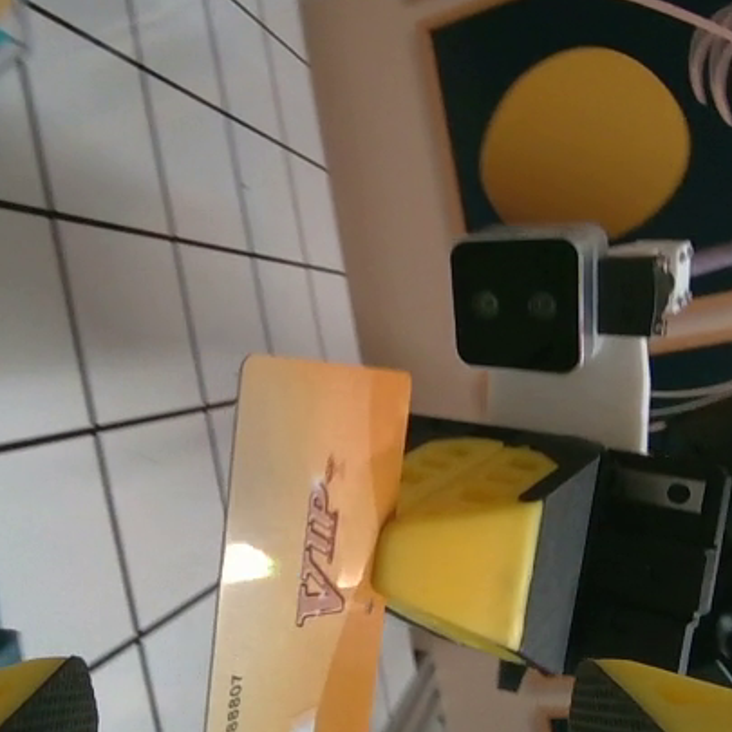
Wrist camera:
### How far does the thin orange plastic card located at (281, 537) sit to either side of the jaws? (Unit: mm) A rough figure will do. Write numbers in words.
nine millimetres to the left

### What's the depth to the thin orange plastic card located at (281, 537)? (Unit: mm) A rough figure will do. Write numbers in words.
one hundred thirty millimetres

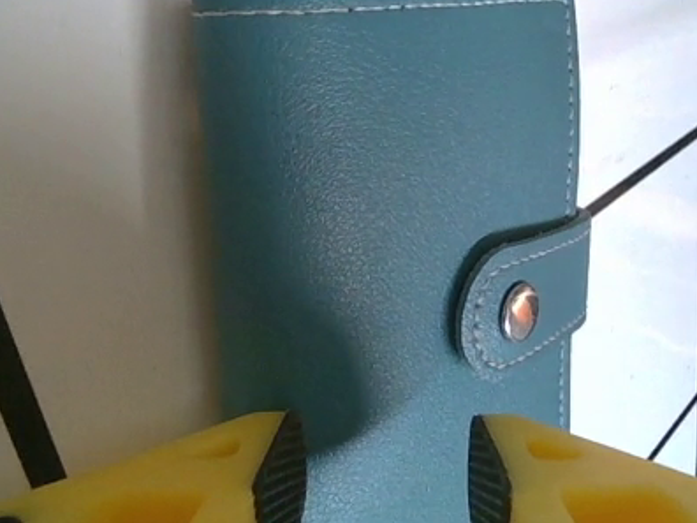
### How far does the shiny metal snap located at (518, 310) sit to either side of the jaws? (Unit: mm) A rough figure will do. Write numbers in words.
twenty-two millimetres to the right

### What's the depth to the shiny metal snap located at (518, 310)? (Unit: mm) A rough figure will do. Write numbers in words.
one hundred fourteen millimetres

